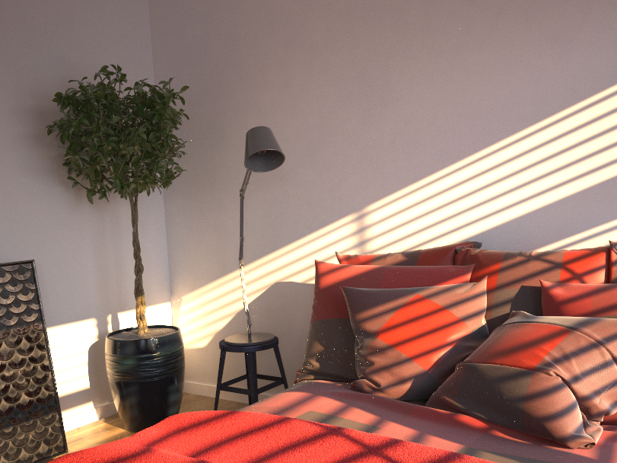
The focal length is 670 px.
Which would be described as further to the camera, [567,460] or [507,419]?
[507,419]

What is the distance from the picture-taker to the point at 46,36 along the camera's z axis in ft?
12.5

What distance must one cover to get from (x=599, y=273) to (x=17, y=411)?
280cm

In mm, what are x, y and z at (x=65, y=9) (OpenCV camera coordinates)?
(-1364, -1239, 3921)

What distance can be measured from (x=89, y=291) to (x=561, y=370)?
2859mm

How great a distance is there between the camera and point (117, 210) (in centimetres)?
418

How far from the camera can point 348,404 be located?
7.64 ft

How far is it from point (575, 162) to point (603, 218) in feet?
0.89

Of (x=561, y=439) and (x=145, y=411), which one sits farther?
(x=145, y=411)

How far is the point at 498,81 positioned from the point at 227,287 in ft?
6.69

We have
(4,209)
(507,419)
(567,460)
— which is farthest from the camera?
(4,209)

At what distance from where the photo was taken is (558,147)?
2.99 m

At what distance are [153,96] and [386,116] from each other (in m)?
1.39

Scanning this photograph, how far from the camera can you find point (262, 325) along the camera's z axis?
160 inches

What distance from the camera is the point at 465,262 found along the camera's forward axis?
9.88ft

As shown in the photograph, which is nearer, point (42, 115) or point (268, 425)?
point (268, 425)

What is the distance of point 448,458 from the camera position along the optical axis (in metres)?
1.61

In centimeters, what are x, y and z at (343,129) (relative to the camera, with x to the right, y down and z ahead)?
(19, -54, 364)

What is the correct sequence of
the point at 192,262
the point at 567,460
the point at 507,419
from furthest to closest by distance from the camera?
the point at 192,262
the point at 507,419
the point at 567,460

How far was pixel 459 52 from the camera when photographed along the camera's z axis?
10.6 ft

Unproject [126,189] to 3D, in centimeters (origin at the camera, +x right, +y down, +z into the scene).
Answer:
(-95, -22, 360)

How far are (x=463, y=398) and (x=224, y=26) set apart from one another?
275cm

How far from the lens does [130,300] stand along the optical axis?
167 inches
